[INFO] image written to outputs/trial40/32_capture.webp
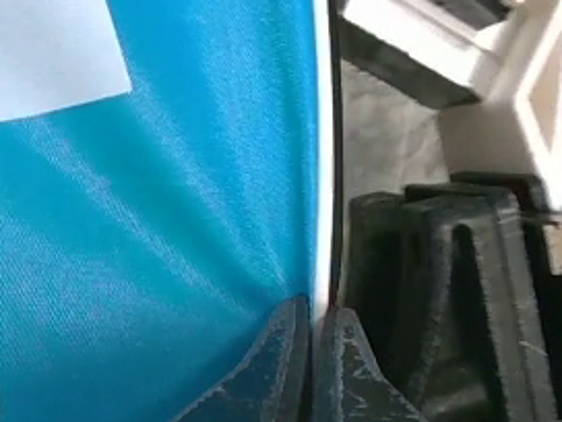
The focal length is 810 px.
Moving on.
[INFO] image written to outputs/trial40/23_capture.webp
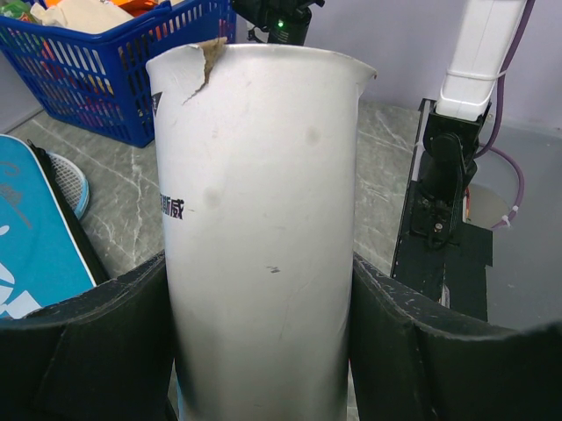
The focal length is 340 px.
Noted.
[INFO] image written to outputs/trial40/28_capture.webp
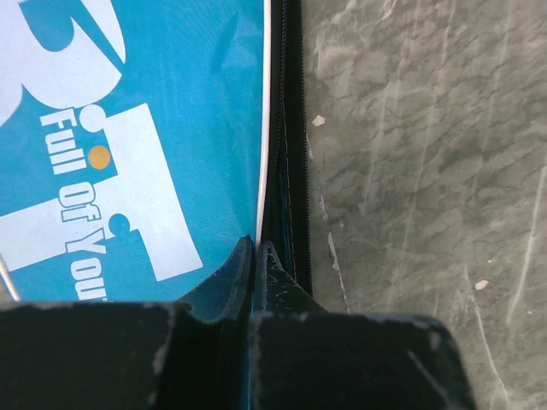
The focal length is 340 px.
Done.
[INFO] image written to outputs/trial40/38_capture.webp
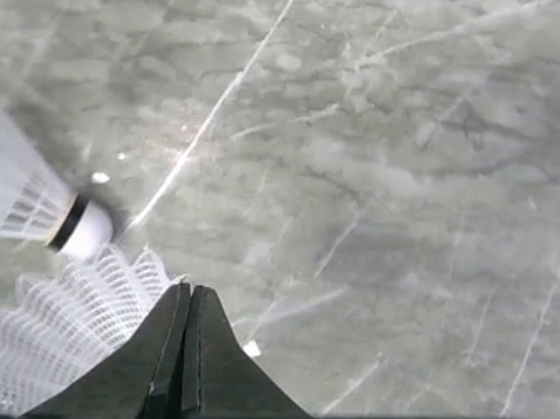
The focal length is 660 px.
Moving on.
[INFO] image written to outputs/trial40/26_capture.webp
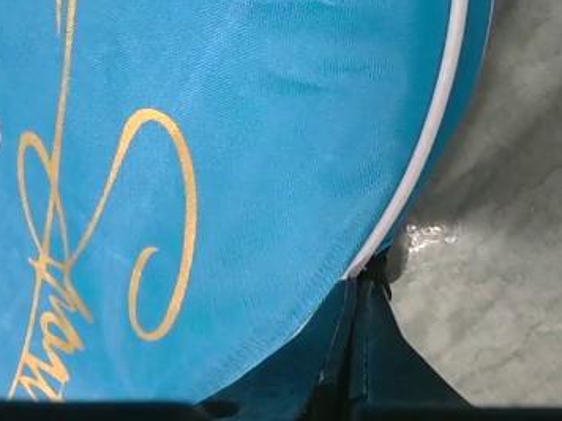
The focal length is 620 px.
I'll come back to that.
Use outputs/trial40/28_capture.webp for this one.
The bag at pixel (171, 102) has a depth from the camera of 0.162 meters.
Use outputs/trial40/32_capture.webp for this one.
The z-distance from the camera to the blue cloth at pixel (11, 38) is 0.151 meters.
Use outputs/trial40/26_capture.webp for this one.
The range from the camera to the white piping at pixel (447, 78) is 0.125 meters.
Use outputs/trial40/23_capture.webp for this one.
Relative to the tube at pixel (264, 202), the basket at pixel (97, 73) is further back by 0.403 meters.
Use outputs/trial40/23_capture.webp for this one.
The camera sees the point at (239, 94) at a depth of 0.080 meters.
